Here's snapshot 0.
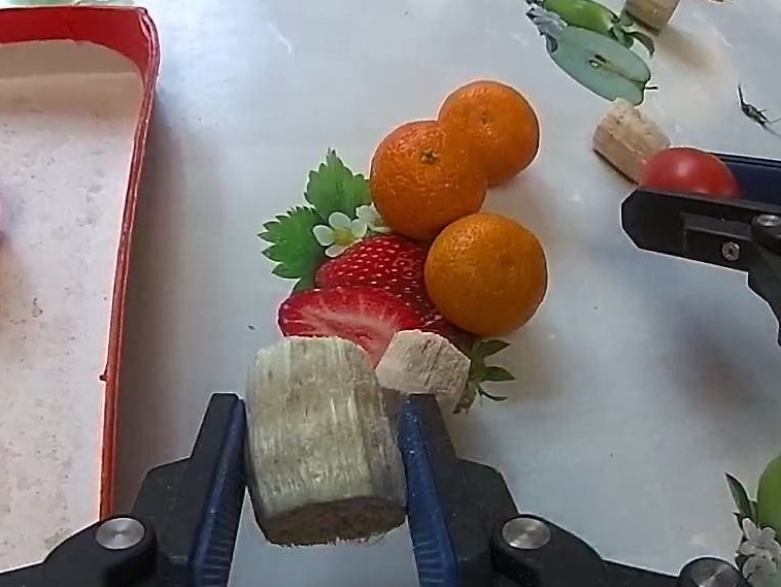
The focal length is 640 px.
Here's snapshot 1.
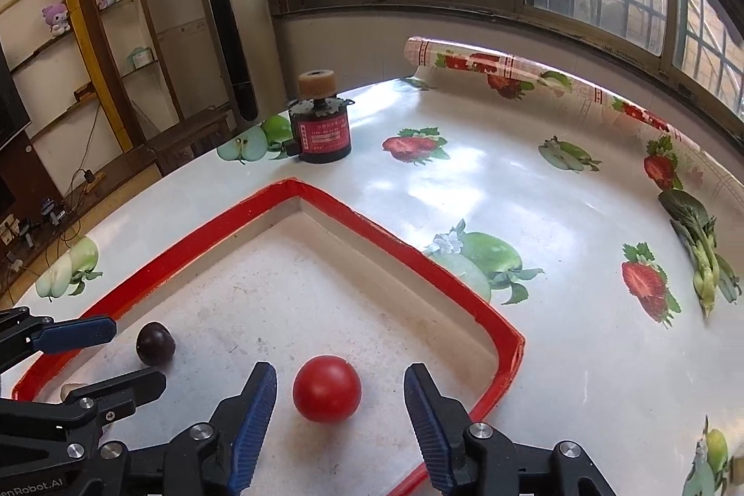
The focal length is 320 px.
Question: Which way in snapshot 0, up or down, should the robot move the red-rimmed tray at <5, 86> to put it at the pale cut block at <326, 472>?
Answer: down

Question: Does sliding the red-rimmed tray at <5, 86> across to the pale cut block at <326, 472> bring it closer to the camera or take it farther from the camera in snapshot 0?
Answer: closer

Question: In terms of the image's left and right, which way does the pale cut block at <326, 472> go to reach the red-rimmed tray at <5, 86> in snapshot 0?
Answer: left

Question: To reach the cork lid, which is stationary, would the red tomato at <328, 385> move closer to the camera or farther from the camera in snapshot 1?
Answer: farther

